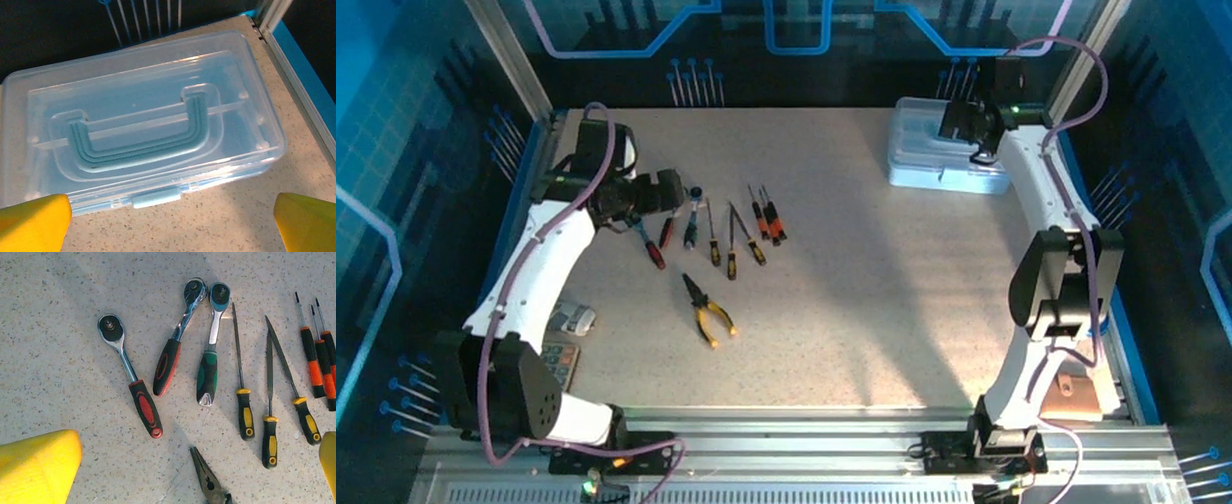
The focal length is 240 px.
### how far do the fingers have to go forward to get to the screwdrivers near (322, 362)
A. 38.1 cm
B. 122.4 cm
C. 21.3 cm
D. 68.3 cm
C

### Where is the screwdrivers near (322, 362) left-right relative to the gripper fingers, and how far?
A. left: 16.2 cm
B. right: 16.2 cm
B

